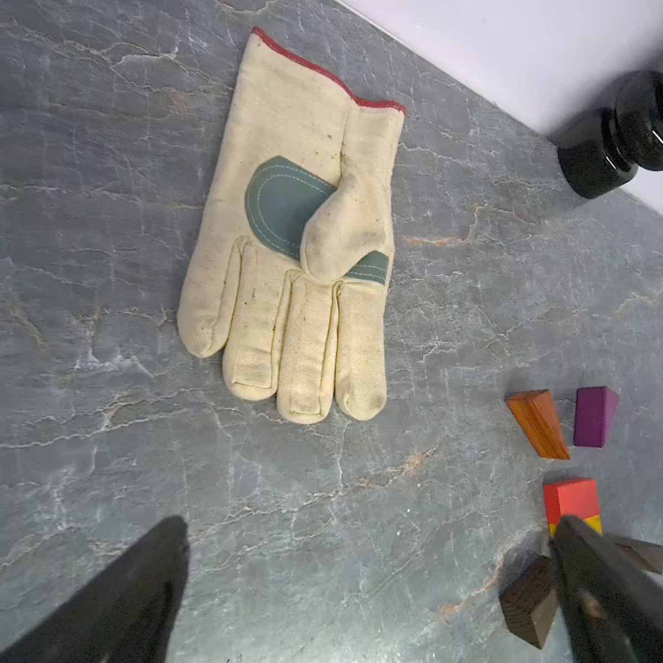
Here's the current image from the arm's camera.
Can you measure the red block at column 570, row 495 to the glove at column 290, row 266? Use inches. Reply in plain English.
They're about 12.2 inches apart.
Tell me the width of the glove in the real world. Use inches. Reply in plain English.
Maybe 5.1 inches.
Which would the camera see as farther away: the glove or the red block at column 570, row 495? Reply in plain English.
I think the red block.
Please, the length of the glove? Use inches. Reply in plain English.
9.5 inches or so.
